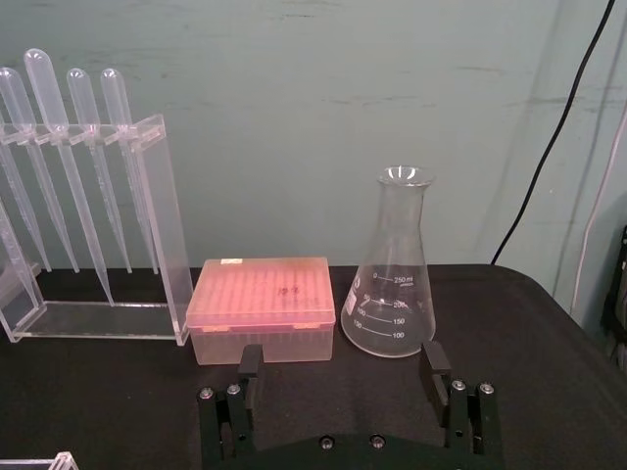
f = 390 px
**Checking: how far is the pink tip box at pixel (262, 306) from the flask at pixel (392, 279)?**
Taking depth into account, the pink tip box at pixel (262, 306) and the flask at pixel (392, 279) are 10.7 centimetres apart.

**hey which is further back, point (112, 21) or the pink tip box at pixel (262, 306)**
Comparing the pink tip box at pixel (262, 306) and point (112, 21), the more distant object is point (112, 21).

**Estimate how far from the lens the flask at pixel (392, 279) is.**
The scene depth at the flask at pixel (392, 279) is 31.2 centimetres.

**Length of the straight line joining point (194, 411) and point (112, 21)?**
Point (194, 411) and point (112, 21) are 58.8 centimetres apart.

**What's the distance from my viewpoint to point (443, 23)?**
Looking through the camera, point (443, 23) is about 59.9 centimetres away.

**How far does point (194, 411) lie from the point of view of this shot?**
From the lens, point (194, 411) is about 28.2 centimetres away.

**Distance of point (204, 76) from the lens?**
Point (204, 76) appears at a camera distance of 62.2 centimetres.

